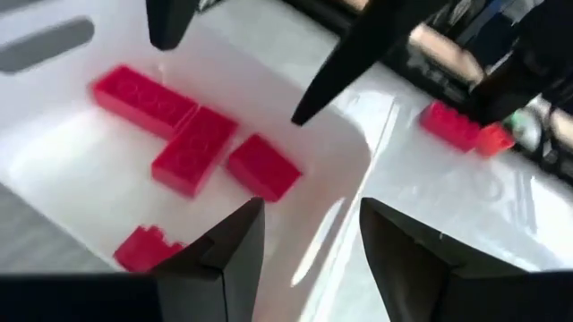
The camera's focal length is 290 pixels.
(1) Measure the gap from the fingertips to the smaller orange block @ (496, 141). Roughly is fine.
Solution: roughly 13 inches
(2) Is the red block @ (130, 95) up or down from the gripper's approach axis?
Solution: up
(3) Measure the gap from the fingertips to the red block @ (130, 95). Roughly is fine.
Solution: roughly 7 inches
